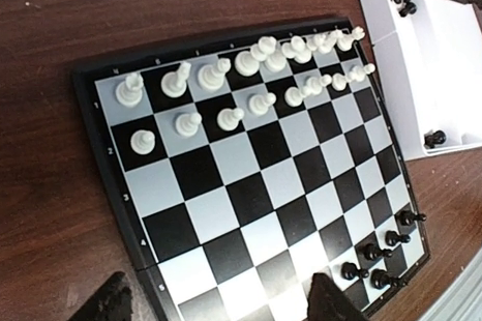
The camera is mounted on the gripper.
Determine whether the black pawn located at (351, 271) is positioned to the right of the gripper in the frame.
yes
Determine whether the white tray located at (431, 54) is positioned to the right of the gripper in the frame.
yes
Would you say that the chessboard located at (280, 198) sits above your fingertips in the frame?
yes
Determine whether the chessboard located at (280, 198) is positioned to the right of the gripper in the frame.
yes
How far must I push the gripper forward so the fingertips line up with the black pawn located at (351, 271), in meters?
0.120 m
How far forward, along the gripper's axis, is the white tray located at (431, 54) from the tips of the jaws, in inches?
13.2 in
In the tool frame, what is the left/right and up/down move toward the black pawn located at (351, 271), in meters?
right 0.113 m; down 0.147 m
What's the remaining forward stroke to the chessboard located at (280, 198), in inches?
5.7 in
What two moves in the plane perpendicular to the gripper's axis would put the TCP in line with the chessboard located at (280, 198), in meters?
right 0.046 m; down 0.080 m
